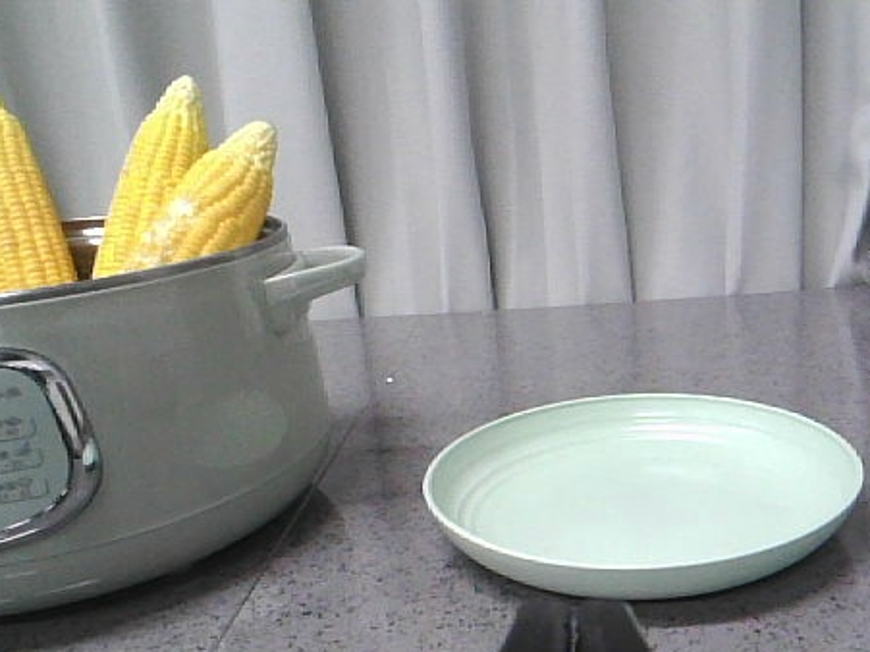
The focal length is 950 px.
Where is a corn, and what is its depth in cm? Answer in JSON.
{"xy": [6, 211], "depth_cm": 48.1}
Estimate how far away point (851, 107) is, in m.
0.82
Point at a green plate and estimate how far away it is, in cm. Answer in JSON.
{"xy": [610, 496], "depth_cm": 45.2}
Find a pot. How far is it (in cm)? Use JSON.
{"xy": [143, 415], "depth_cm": 36.7}
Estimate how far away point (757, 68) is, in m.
0.80
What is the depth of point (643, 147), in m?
0.84
